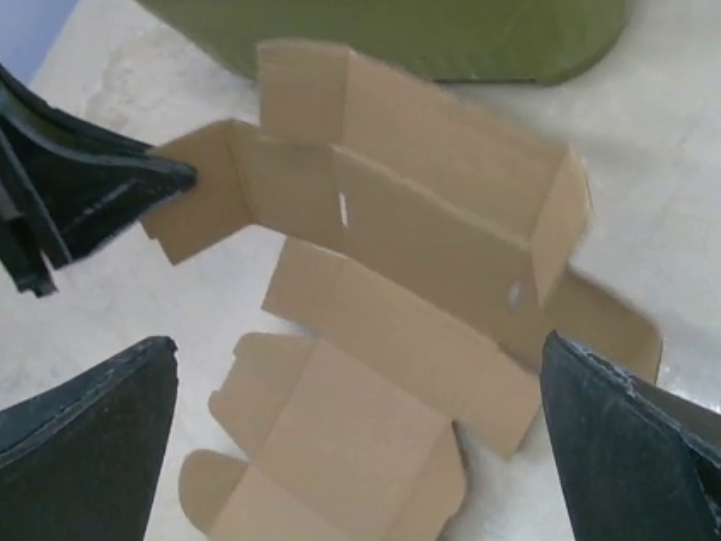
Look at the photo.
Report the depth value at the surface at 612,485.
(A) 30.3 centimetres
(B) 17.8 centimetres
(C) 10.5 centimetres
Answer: C
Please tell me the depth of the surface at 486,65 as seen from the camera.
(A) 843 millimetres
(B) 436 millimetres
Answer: B
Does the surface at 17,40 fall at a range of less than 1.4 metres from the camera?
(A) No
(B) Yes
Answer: B
